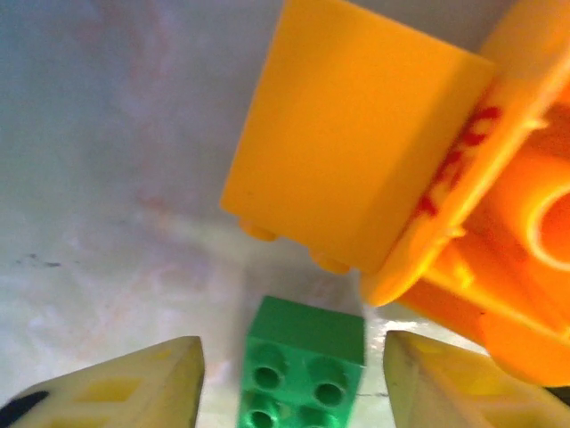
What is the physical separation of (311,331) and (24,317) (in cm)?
11.6

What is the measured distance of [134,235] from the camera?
4.29 inches

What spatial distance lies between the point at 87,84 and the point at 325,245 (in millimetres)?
81

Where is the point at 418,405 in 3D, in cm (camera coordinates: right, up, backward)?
(2.7, -3.9, -7.0)

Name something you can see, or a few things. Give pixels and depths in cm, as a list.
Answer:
- orange brick [347, 160]: 5.6 cm

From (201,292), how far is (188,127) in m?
0.05

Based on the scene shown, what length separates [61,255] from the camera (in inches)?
4.65

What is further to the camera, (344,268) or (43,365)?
(43,365)

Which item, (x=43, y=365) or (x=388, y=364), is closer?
(x=388, y=364)

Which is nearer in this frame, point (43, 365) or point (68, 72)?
point (68, 72)

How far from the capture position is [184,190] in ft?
0.33

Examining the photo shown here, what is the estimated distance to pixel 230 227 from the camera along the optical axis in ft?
0.33

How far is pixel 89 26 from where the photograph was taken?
0.290ft

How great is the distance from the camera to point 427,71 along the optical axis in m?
0.05

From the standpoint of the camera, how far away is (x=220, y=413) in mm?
131

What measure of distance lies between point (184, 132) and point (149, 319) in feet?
0.22

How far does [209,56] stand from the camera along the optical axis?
85mm

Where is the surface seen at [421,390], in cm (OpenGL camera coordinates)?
(2.7, -3.5, -6.8)
